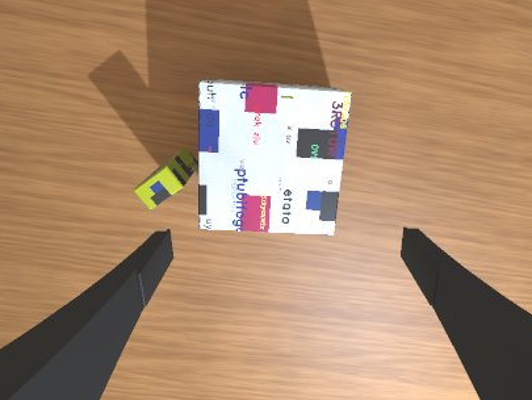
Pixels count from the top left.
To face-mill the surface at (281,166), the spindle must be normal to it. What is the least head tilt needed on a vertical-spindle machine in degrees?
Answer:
approximately 0 deg
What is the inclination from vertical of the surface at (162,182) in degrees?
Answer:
approximately 89 deg
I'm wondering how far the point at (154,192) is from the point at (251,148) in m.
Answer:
approximately 0.07 metres
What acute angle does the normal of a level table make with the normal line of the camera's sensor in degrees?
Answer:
approximately 19 deg
